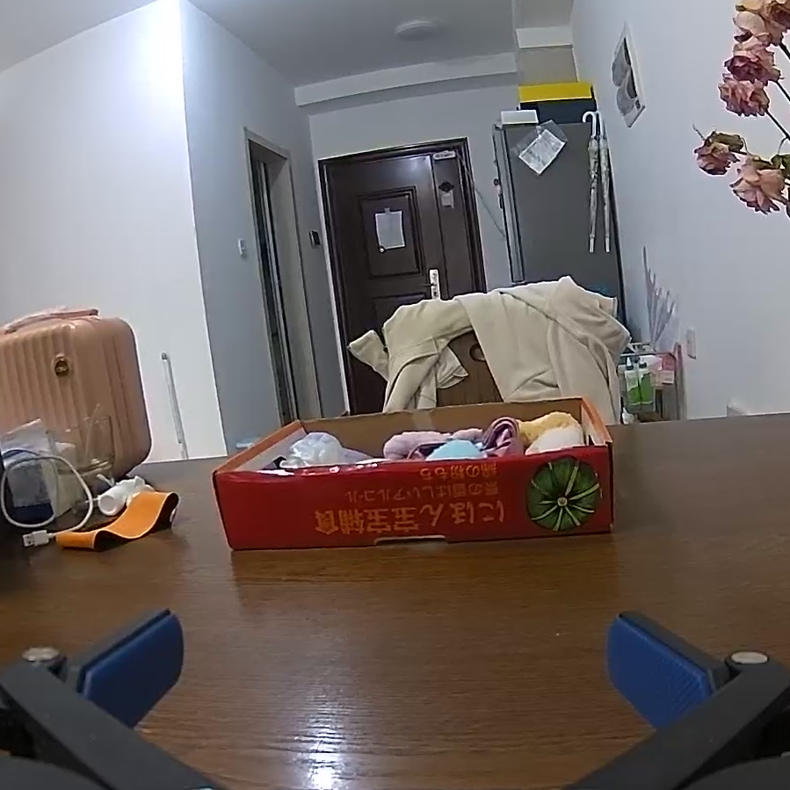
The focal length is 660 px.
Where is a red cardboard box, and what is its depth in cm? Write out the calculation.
Pixel: (471, 500)
Endpoints: (216, 489), (610, 464)
Size in pixels = sqrt((610 - 216)^2 + (489 - 464)^2) = 395 px
Physical size ≈ 31.8 cm
Distance from the camera = focal length * physical size / size in pixels = 660 * 31.8 / 395 = 53.1 cm
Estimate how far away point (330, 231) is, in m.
4.957
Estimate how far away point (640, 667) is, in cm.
11.4
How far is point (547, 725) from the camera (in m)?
0.278
